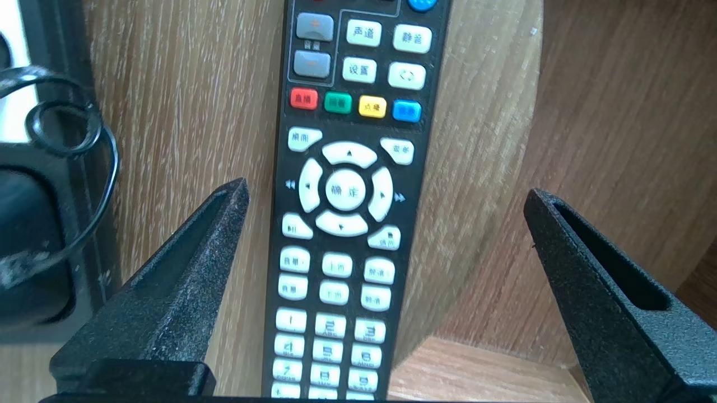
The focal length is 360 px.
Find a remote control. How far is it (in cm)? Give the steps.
Pixel: (362, 56)
Endpoints: (274, 193), (417, 202)
Size in the image = √((417 − 274)² + (202 − 193)²) = 143 px
Actual size ≈ 4.8 cm
Distance from the camera = focal length × actual size ÷ size in the image = 360 × 4.8 ÷ 143 = 12.1 cm
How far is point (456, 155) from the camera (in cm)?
13.4
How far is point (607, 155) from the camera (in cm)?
22.8
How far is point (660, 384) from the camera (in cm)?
6.4
